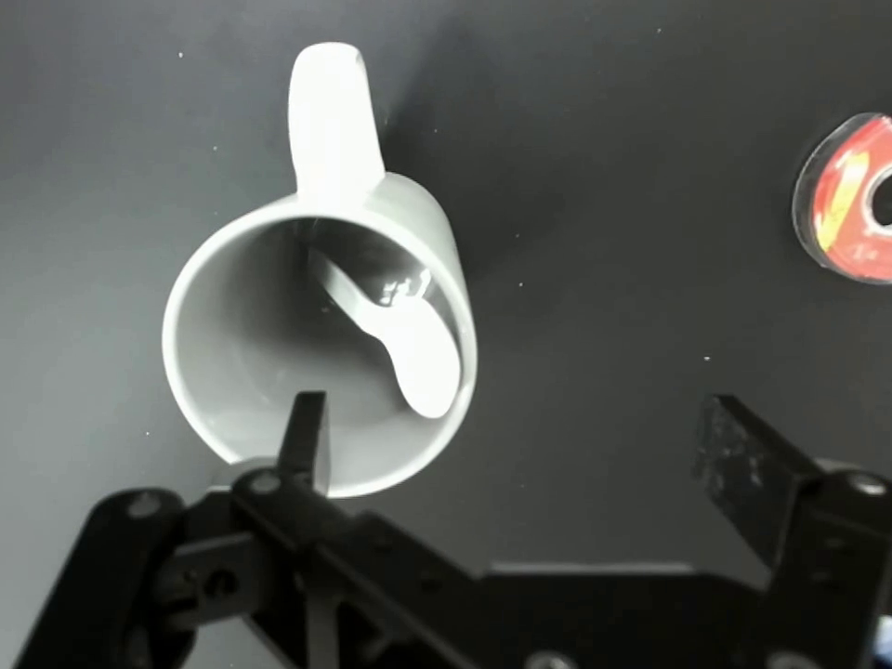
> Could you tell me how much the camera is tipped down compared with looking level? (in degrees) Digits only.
69
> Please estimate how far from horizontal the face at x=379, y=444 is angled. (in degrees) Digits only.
87
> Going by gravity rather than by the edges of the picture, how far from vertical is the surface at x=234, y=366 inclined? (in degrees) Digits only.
0
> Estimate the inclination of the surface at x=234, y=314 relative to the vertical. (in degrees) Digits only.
0
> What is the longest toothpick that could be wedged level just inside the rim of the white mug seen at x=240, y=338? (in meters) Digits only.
0.078
